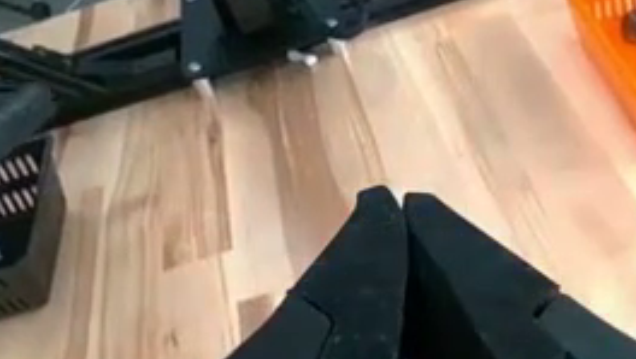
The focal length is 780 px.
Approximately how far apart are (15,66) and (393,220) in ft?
1.781

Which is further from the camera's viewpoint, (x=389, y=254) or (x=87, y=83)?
(x=87, y=83)

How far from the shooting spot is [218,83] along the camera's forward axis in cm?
59.8

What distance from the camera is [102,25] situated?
710 mm

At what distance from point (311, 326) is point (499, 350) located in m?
0.016

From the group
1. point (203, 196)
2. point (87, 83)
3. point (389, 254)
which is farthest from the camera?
point (87, 83)

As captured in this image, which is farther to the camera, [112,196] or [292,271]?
[112,196]

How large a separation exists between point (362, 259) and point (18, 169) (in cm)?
48.8

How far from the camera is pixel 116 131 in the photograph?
59.0 cm

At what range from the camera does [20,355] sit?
459mm

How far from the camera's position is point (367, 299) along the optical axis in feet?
0.240

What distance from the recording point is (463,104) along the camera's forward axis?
50.6 centimetres

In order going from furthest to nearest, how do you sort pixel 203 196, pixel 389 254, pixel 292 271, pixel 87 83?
1. pixel 87 83
2. pixel 203 196
3. pixel 292 271
4. pixel 389 254

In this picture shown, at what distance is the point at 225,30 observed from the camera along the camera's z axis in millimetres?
597

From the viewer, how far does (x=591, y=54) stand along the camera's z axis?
487mm

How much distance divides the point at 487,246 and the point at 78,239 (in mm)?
464

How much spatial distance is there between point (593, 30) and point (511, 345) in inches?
16.58

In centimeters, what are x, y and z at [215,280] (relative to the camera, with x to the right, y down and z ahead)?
(-5.8, 5.7, 45.8)

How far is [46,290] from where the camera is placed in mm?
478

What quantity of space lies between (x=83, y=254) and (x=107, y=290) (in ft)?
0.137

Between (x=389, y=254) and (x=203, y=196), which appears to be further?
(x=203, y=196)

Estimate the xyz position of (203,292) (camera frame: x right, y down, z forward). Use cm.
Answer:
(-6.5, 6.3, 45.5)

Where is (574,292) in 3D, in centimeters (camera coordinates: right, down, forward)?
(12.6, 5.5, 38.8)
